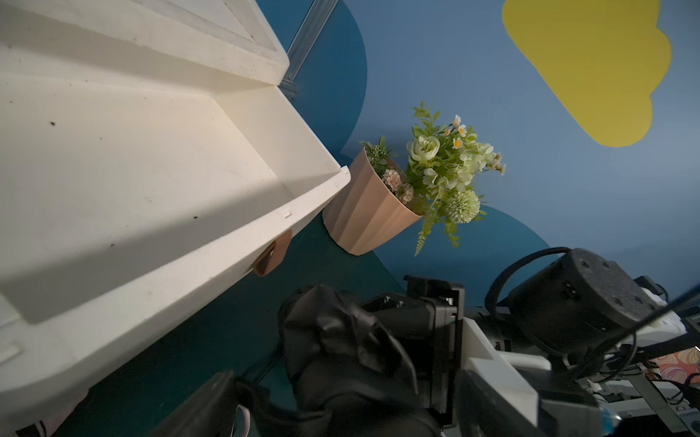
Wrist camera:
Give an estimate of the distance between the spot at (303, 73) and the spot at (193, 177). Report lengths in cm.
approx. 62.4 cm
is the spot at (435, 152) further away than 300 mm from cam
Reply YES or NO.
YES
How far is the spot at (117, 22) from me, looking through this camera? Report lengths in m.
approx. 0.128 m
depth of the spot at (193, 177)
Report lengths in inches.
approx. 8.0 in
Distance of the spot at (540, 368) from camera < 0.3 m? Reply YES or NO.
YES
